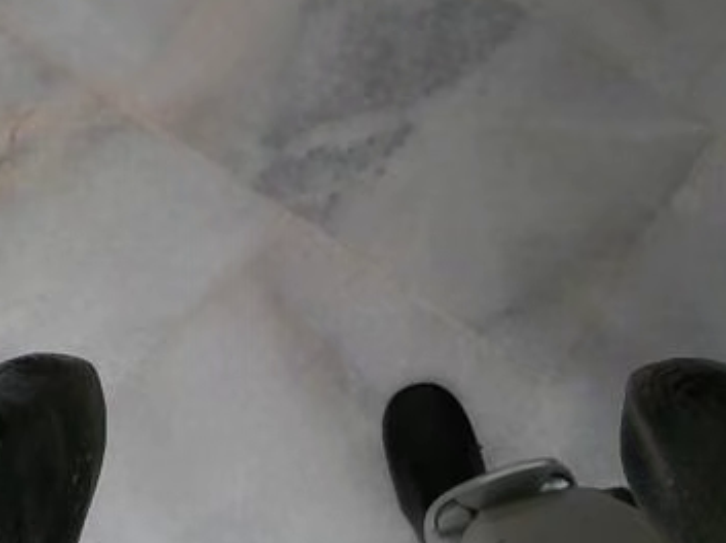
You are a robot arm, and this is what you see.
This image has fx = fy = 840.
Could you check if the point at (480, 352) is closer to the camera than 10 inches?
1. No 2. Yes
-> 1.
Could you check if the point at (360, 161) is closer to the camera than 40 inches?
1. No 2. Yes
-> 2.
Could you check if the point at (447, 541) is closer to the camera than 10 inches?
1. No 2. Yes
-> 1.
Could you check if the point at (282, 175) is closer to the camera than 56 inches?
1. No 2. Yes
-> 2.
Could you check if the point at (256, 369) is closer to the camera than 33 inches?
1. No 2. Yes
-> 2.
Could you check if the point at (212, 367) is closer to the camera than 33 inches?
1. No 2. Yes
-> 2.
